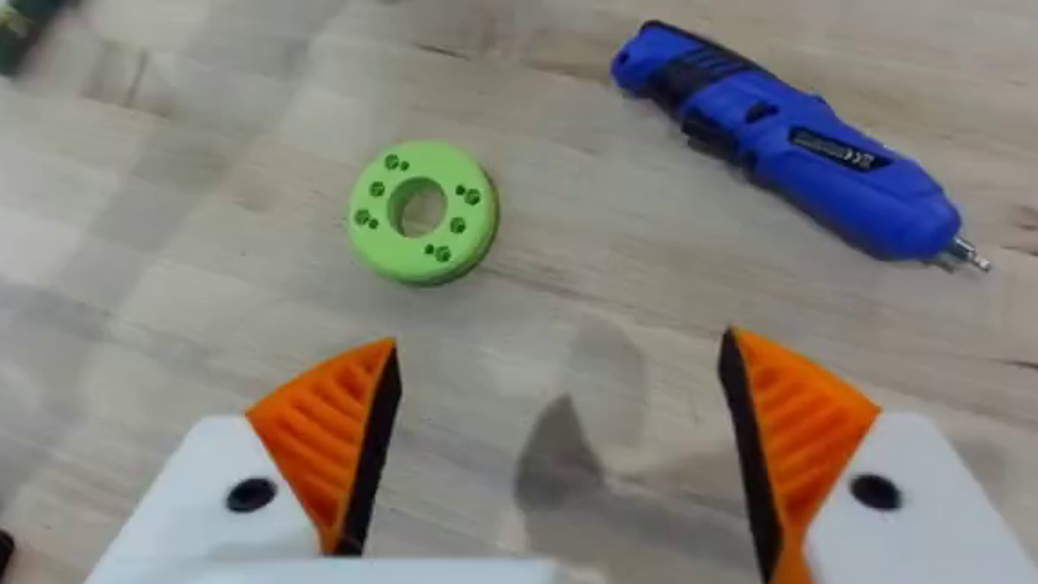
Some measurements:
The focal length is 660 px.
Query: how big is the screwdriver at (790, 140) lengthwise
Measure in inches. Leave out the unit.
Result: 9.3
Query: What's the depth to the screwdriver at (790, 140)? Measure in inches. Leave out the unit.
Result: 13.9
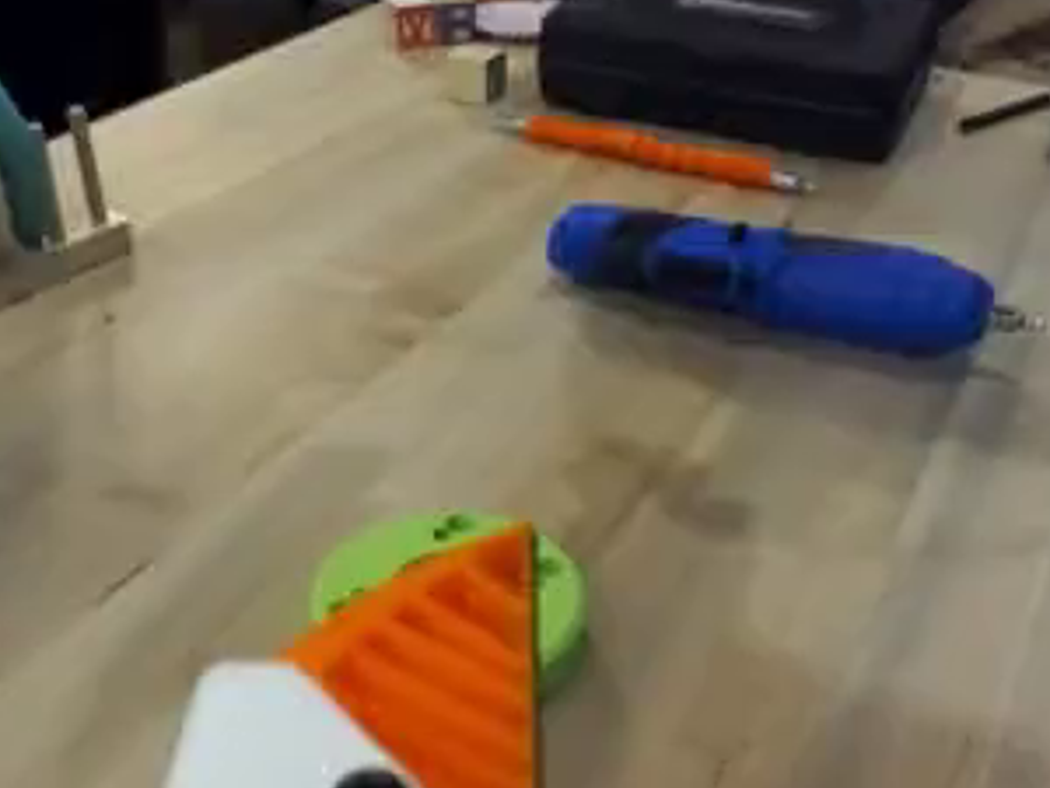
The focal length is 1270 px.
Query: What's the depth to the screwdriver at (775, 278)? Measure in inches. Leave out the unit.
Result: 22.8
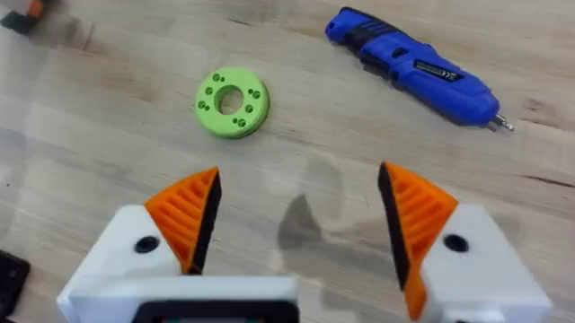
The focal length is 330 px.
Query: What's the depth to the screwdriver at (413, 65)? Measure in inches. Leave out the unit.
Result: 13.9
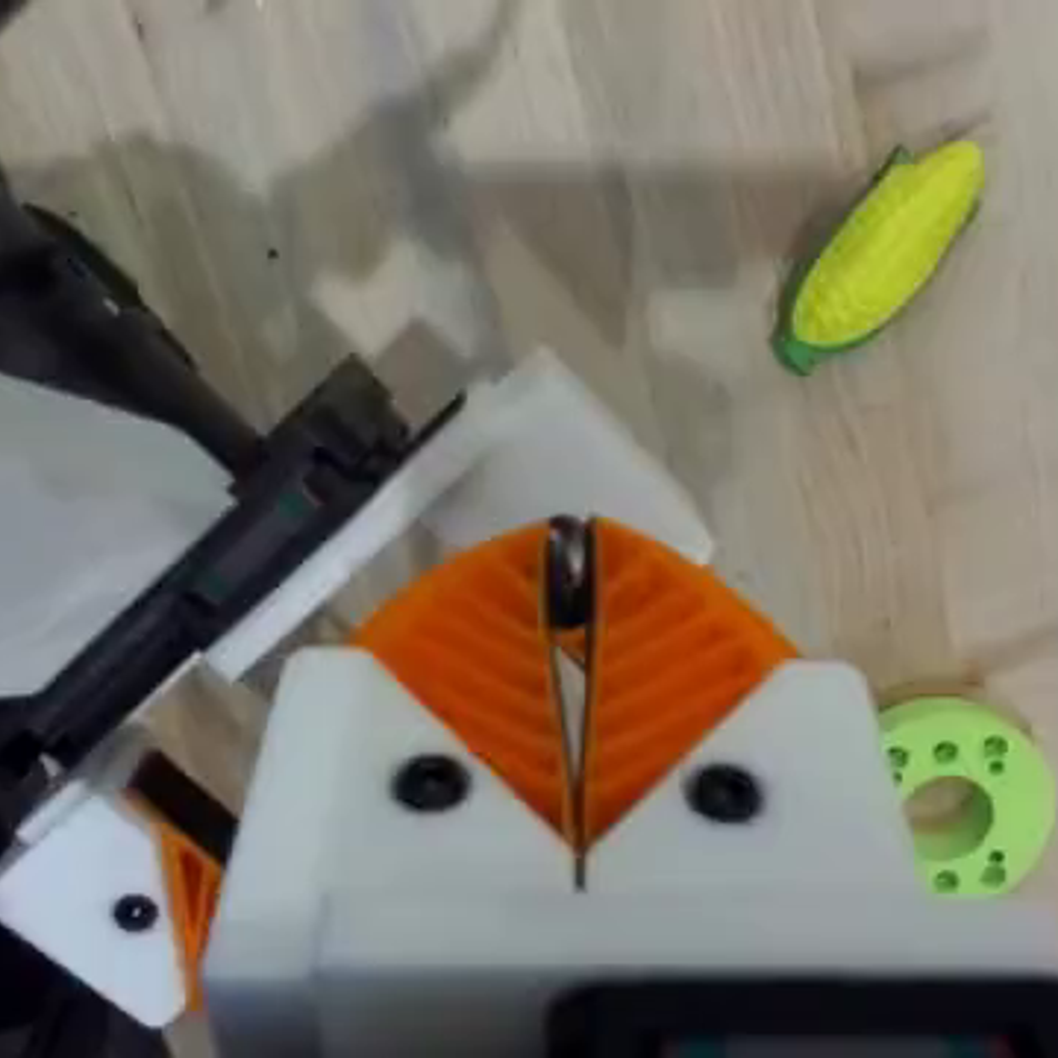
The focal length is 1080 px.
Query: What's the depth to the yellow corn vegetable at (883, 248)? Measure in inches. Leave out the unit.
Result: 13.9
